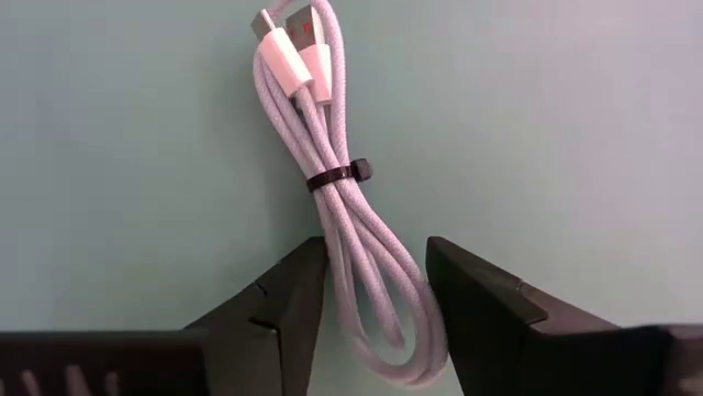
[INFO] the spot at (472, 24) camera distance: 11.9cm
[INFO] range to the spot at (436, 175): 11.6cm
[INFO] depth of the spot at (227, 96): 11.5cm
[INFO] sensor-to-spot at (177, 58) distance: 11.4cm
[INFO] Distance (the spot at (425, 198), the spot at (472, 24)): 6.1cm
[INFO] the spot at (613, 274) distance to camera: 12.5cm
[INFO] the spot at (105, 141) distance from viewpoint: 11.0cm
